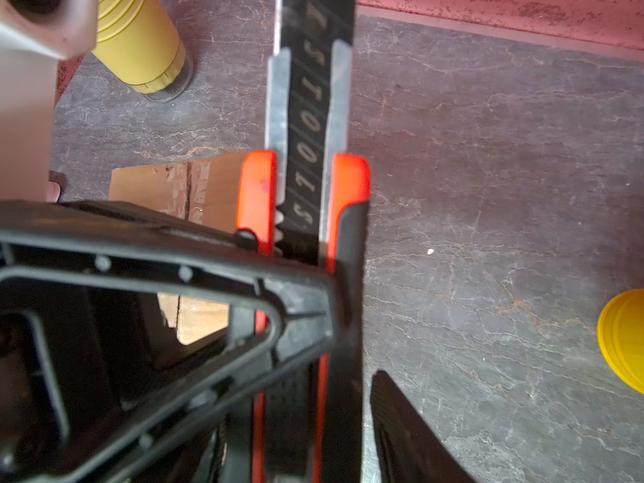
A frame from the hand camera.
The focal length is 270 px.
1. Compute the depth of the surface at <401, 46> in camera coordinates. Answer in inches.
14.9 inches.
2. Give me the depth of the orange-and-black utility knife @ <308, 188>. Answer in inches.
2.5 inches.
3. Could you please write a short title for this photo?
Gripper and tool above a grey surface
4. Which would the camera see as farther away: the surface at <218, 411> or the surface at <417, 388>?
The surface at <417, 388>.
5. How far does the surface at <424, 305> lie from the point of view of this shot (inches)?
12.2 inches.
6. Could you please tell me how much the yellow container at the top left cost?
I'm sorry, but the photo doesn't show what it cost.
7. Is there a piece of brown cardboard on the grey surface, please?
Yes, there is.
